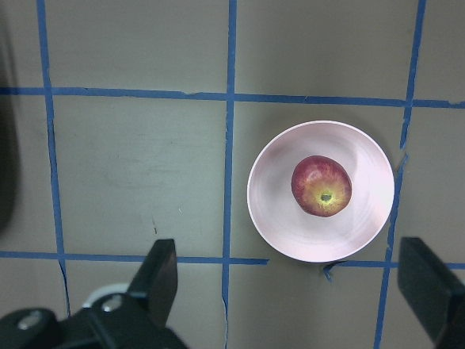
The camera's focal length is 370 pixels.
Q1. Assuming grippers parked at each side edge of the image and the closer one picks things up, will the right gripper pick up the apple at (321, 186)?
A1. yes

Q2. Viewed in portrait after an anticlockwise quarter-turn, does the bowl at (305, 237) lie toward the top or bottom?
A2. top

